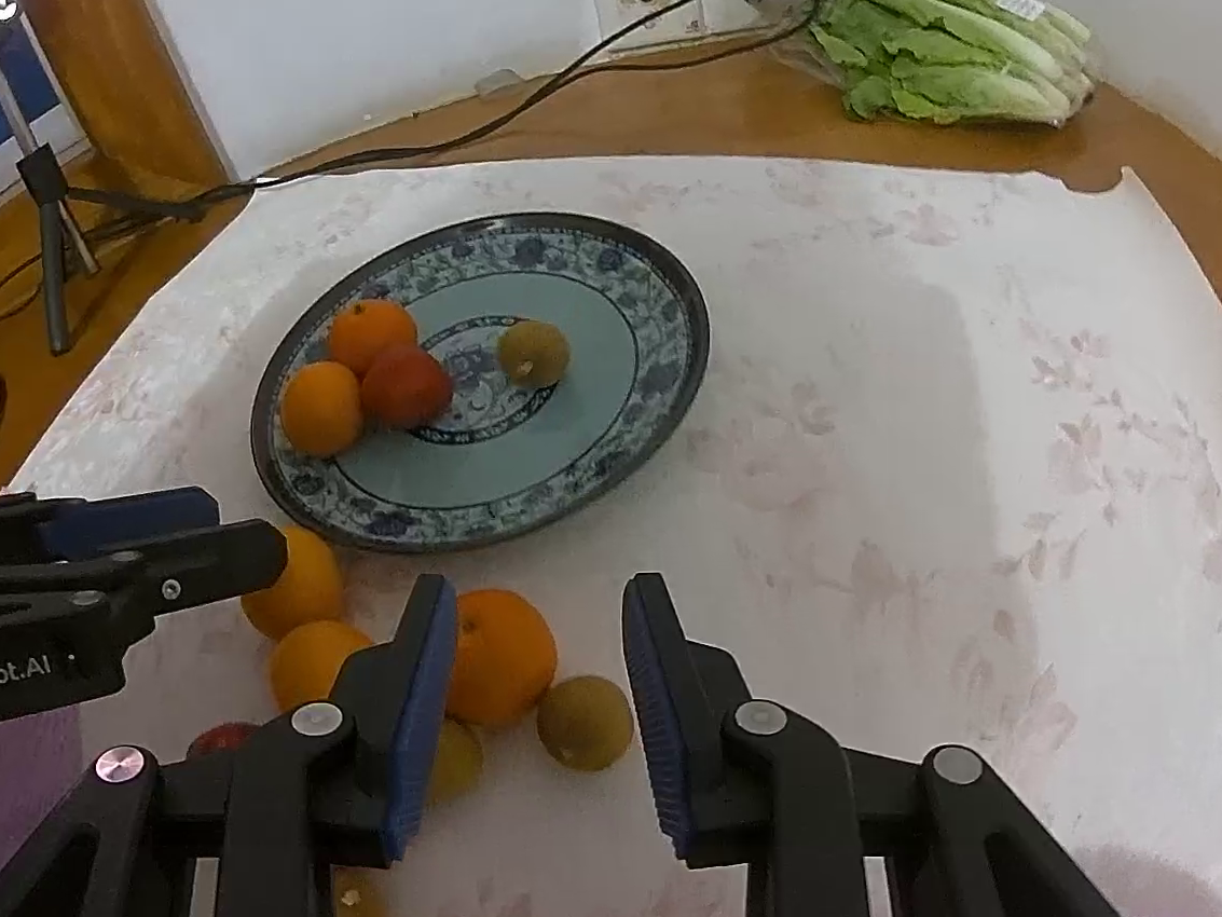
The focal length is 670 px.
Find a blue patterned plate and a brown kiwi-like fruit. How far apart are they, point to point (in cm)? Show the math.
Blue patterned plate: pixel (509, 460), depth ≈ 22.1 cm
Brown kiwi-like fruit: pixel (533, 347), depth ≈ 23.1 cm
Difference in the image plane ≈ 3.9 cm
Depth difference = 23.1 - 22.1 = 1.0 cm
Total distance = √(difference in the image plane² + depth difference²) = √(3.9² + 1.0²) = 4.0 cm
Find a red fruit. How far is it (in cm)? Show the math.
Pixel: (408, 386)
Edges: (371, 366), (444, 412)
Apparent span = √((444 - 371)² + (412 - 366)²) = 86 px
True span ≈ 3.1 cm
Distance from the camera = focal length · true span / apparent span = 670 · 3.1 / 86 = 24.2 cm
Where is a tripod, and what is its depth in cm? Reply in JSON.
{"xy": [59, 235], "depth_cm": 38.8}
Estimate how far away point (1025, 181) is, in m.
0.274
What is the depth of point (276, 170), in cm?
49.4
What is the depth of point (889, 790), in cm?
6.5
